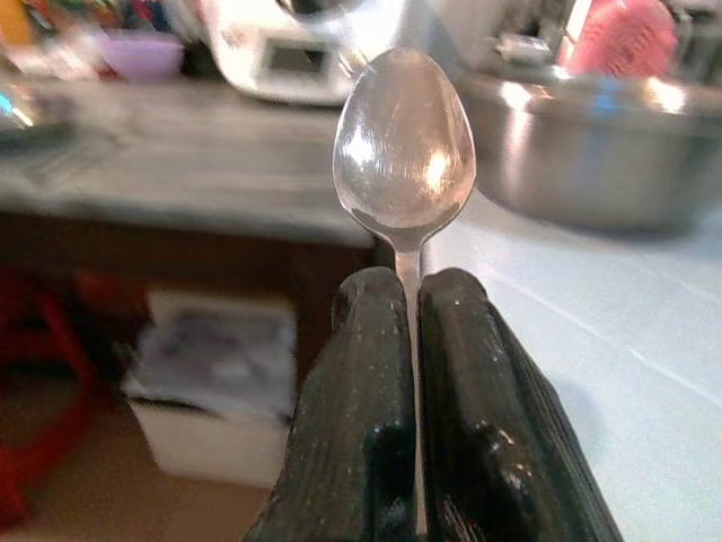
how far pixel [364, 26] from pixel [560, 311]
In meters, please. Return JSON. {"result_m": 0.596}
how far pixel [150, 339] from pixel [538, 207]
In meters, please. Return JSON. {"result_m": 0.784}
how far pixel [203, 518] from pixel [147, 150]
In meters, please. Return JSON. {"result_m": 0.728}
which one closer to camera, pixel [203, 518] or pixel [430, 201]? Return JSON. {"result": "pixel [430, 201]"}
